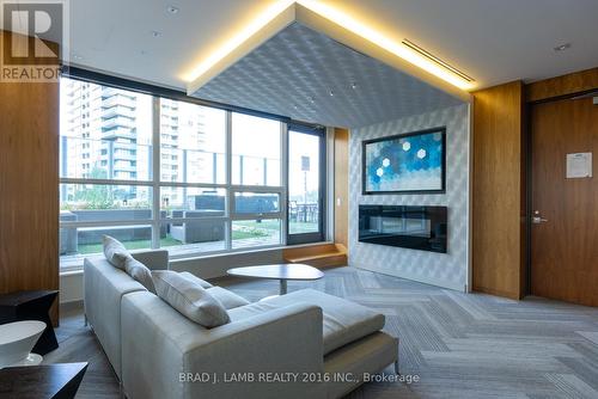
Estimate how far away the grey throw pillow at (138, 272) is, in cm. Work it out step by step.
Edges: (124, 264), (155, 288)
Actual span ≈ 28.8 cm
Span in pixels = √((155 - 124)² + (288 - 264)²) = 39 px
Focal length ≈ 310 px
Distance = focal length × actual span / span in pixels = 310 × 28.8 / 39 = 228.9 cm
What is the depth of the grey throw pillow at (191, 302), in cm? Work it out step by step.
Edges: (153, 270), (223, 324)
Actual span ≈ 43.1 cm
Span in pixels = √((223 - 153)² + (324 - 270)²) = 88 px
Distance = focal length × actual span / span in pixels = 310 × 43.1 / 88 = 151.8 cm
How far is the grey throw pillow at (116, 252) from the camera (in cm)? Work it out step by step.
Edges: (102, 238), (130, 257)
Actual span ≈ 27.6 cm
Span in pixels = √((130 - 102)² + (257 - 238)²) = 34 px
Distance = focal length × actual span / span in pixels = 310 × 27.6 / 34 = 251.6 cm
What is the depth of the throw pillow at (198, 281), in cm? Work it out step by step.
Edges: (178, 271), (214, 285)
Actual span ≈ 36.9 cm
Span in pixels = √((214 - 178)² + (285 - 271)²) = 39 px
Distance = focal length × actual span / span in pixels = 310 × 36.9 / 39 = 293.3 cm
